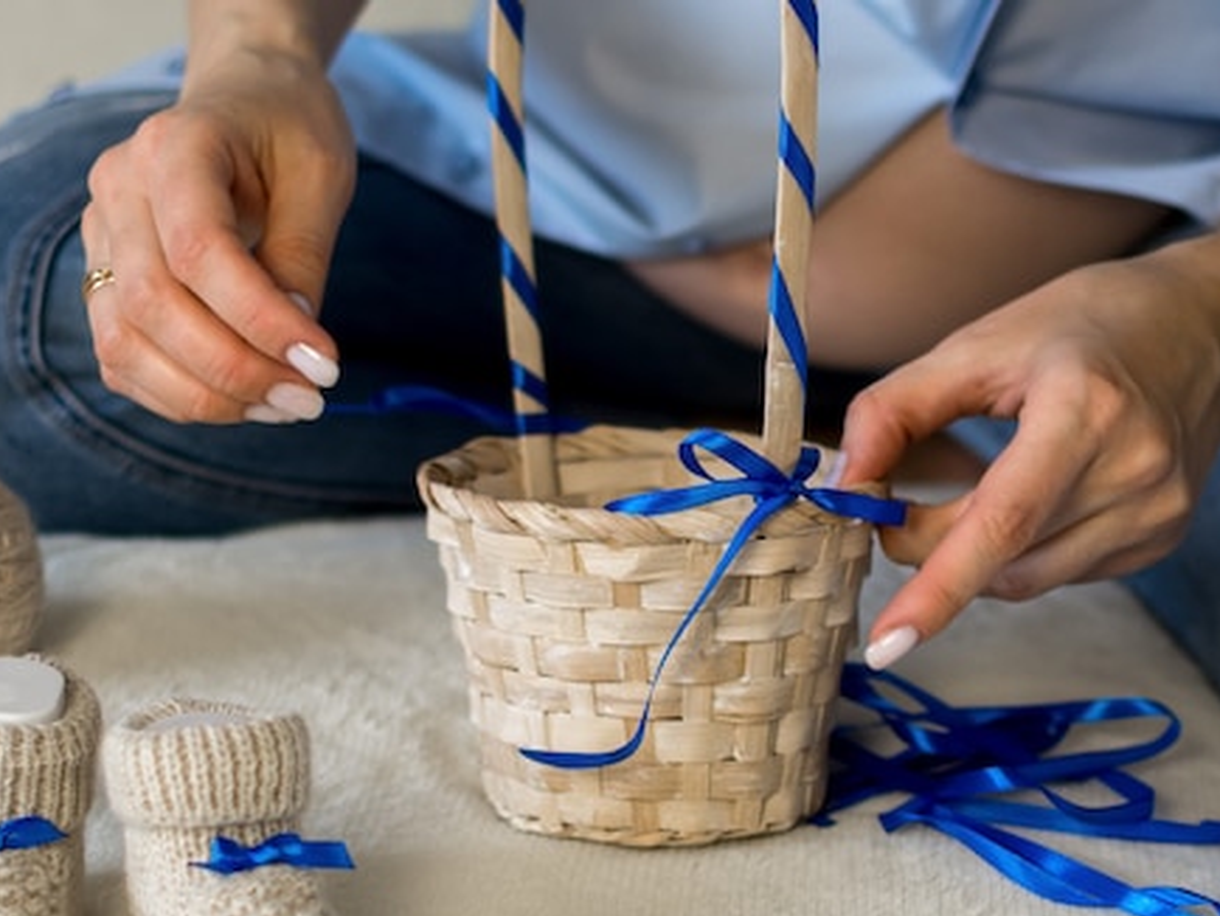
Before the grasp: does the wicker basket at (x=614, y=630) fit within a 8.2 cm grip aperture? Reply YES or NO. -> NO
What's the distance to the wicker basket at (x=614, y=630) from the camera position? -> 831 mm
